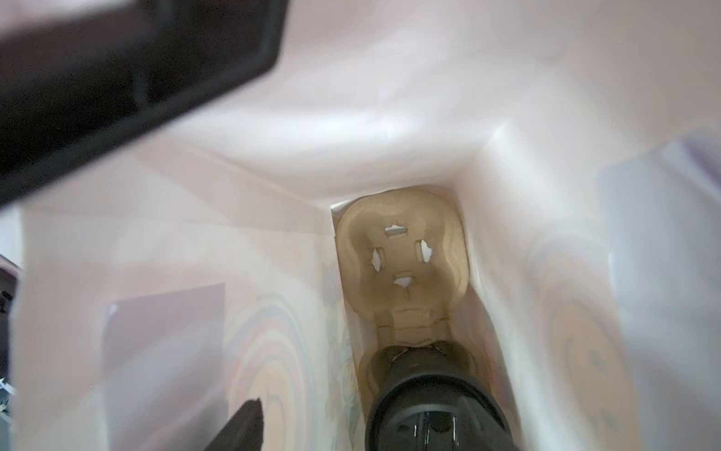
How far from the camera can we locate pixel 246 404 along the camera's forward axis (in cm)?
8.6

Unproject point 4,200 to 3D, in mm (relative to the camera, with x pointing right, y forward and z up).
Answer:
(-53, 46, 3)

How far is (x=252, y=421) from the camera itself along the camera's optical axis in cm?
8.2

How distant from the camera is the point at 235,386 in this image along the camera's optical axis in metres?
0.12

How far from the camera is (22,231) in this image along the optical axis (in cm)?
6.9

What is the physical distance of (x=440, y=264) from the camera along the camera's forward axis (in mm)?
231

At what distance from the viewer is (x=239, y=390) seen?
11.9 cm

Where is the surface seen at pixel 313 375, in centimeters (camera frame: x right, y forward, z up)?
(-2.8, 17.9, -8.4)

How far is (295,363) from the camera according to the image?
0.532ft

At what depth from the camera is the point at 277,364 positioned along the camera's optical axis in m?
0.15

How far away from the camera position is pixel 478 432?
81 mm
